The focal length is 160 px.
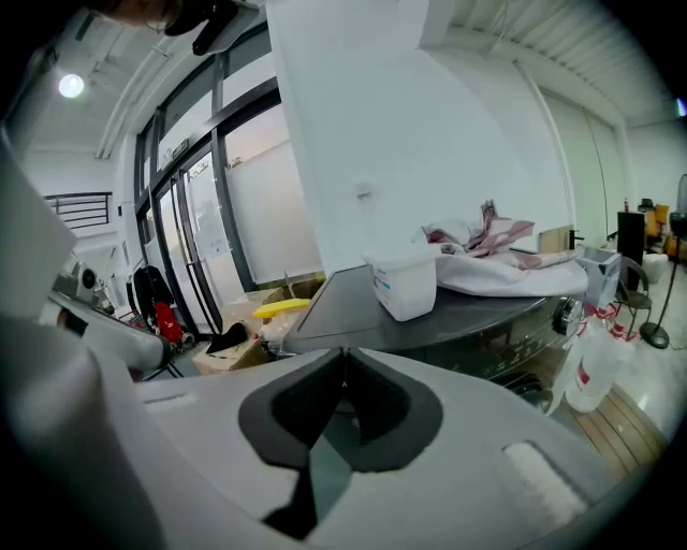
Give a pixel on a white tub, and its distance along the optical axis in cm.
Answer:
(404, 284), 17.6 cm

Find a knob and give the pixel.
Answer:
(566, 315)

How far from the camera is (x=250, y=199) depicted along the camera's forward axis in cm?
135.6

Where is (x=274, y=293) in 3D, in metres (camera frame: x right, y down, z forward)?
(-0.529, 0.178, 1.215)

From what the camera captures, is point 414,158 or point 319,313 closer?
point 319,313

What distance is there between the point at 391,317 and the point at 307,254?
1239 mm

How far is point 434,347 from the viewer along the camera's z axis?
155 millimetres

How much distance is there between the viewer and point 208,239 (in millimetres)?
1530

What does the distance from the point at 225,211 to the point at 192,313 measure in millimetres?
1669

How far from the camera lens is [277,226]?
137.5 centimetres

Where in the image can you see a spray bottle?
[596, 365]

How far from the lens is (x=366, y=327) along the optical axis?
226 mm

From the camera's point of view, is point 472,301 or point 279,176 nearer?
point 472,301

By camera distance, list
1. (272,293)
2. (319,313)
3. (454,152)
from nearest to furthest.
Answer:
(319,313) < (454,152) < (272,293)

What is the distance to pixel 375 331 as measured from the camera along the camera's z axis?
0.209 m

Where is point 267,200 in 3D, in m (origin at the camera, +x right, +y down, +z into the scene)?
(-0.667, -0.637, 1.329)

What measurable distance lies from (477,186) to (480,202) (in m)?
0.104

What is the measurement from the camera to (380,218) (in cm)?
94.1

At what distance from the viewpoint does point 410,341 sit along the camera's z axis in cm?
17.1

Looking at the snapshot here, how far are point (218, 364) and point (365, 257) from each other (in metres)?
1.074
